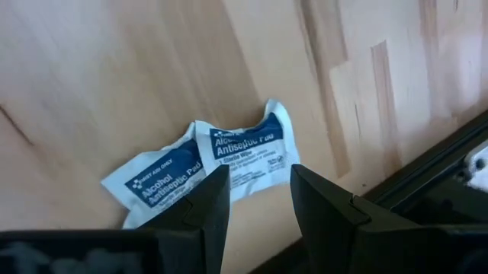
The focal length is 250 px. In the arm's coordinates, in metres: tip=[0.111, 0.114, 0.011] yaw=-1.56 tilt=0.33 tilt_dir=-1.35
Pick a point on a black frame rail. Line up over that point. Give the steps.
Black frame rail: at (427, 164)
Going straight down, the gripper lands at: (251, 159)
Offset right in the picture ≈ 0.140 m
Offset up in the picture ≈ -0.024 m
Picture right, in the arm's axes = (cos(yaw), sin(yaw)) = (cos(-1.56), sin(-1.56)) = (0.011, -1.000)
Picture up, in the arm's axes = (-sin(yaw), cos(yaw)) = (1.000, 0.011)
Move = offset right · picture right + offset up · picture up = 0.140 · (0.011, -1.000) + (-0.024) · (1.000, 0.011) = (-0.022, -0.140) m
New position = tip + move = (0.111, 0.114) + (-0.022, -0.140) = (0.089, -0.026) m
Length of the move = √((-0.022)² + (-0.140)²) = 0.142 m
Lined up before the move (within 0.02 m)? 0.142 ≥ 0.02, so no
